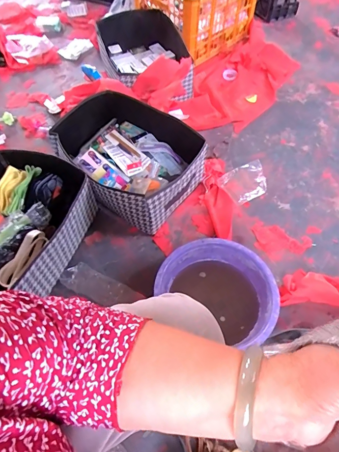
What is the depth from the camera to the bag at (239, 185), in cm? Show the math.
Edge pixels: (220, 186), (262, 166)
Physical span parallel to the image plane ≈ 15.8 cm
Span in the image = √((262 - 220)² + (186 - 166)²) = 47 px
Focal length ≈ 320 px
Distance from the camera = focal length · physical span / span in the image = 320 · 15.8 / 47 = 107.6 cm
